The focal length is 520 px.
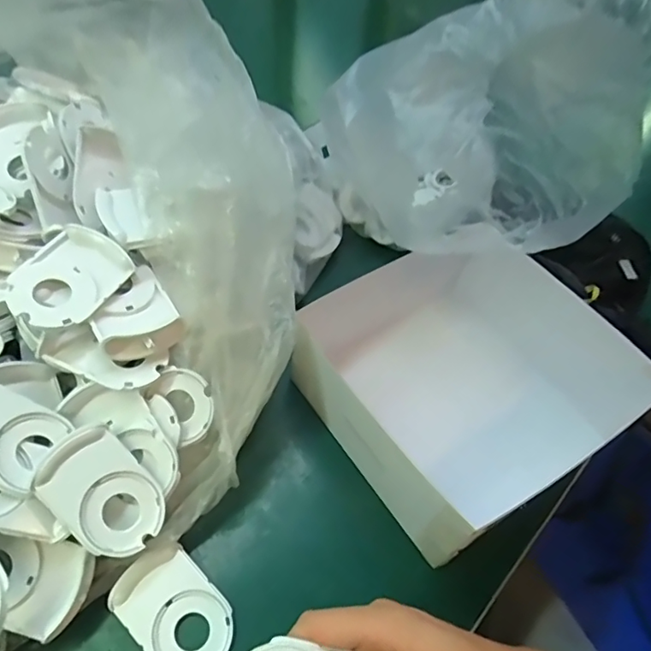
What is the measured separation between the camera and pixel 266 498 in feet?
1.303

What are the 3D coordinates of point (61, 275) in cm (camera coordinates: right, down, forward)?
(-17.7, -3.3, 34.4)

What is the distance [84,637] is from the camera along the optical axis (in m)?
0.328

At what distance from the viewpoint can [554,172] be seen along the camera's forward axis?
1.515 feet

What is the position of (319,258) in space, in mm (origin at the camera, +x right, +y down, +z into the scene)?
(-7, -67, 544)

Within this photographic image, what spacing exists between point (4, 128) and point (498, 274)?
1.339 feet

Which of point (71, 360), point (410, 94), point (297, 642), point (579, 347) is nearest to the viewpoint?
point (297, 642)

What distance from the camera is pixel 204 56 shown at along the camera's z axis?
0.475 meters

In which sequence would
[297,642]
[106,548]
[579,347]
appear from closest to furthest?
1. [297,642]
2. [106,548]
3. [579,347]

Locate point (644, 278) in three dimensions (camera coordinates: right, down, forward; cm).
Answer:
(31.7, -4.5, 54.1)

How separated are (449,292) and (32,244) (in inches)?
13.26

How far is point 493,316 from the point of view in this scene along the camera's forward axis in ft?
1.571

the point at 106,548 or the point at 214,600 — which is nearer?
the point at 106,548

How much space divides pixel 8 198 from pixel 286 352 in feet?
0.736

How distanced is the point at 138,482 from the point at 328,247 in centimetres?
31.8

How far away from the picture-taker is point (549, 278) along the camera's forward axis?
44.2cm

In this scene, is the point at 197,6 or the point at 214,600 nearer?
the point at 214,600

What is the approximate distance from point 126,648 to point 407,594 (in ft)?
0.656

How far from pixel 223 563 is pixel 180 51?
43.0 centimetres

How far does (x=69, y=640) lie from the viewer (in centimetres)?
32.6

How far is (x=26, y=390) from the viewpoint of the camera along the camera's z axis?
1.140 ft

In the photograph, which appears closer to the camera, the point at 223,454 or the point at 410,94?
the point at 223,454

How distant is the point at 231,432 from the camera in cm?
35.1
